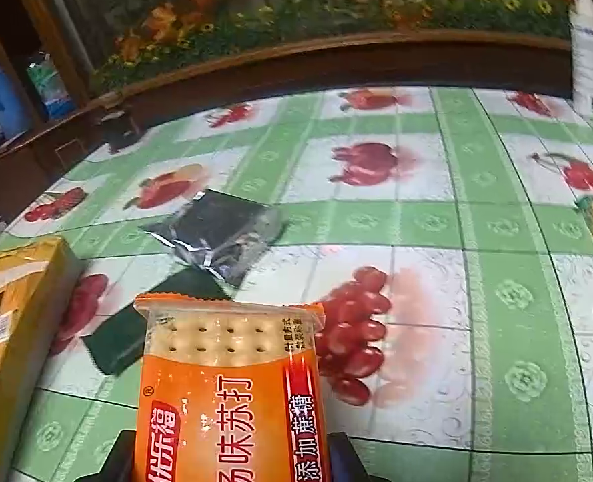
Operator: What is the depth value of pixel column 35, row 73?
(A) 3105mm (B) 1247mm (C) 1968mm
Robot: B
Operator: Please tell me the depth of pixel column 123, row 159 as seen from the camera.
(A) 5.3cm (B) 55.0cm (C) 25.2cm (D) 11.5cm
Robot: B
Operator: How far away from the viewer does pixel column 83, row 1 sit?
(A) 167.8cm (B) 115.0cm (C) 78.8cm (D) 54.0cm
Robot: B
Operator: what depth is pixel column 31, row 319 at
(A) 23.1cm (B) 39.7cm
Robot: A
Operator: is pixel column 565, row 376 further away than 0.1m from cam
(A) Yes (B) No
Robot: A
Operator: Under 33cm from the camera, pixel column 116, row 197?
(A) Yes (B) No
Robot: B
